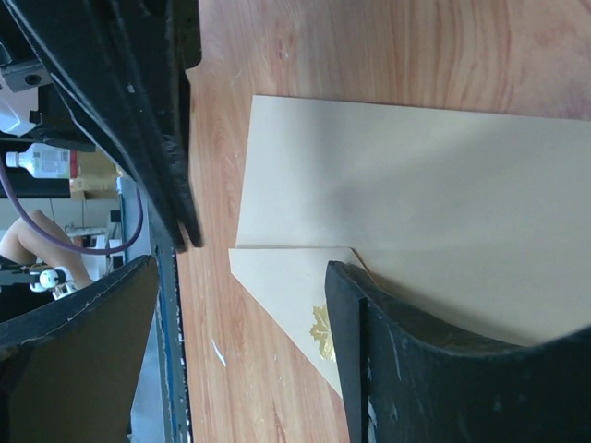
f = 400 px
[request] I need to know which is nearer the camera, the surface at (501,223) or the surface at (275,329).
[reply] the surface at (501,223)
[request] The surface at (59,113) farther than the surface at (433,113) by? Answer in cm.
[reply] 29.2 centimeters
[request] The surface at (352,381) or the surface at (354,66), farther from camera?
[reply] the surface at (354,66)
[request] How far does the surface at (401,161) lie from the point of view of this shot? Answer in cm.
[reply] 12.7 centimeters
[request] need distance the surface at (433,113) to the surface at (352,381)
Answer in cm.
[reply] 7.8 centimeters
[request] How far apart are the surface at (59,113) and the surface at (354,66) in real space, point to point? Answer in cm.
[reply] 38.6 centimeters
